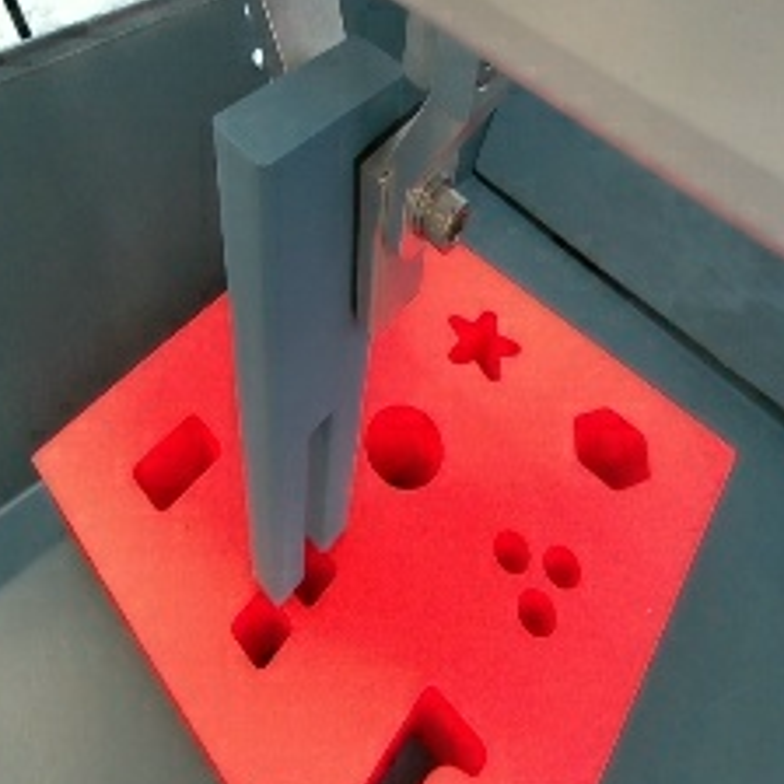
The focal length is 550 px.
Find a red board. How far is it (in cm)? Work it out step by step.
Pixel: (530, 516)
Endpoints: (171, 697), (663, 399)
Apparent size = √((663 - 171)² + (697 - 399)²) = 575 px
True size ≈ 24.1 cm
Distance from the camera = focal length × true size / apparent size = 550 × 24.1 / 575 = 23.1 cm
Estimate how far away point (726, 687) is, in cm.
24.6
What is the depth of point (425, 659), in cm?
20.1
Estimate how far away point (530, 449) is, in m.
0.25
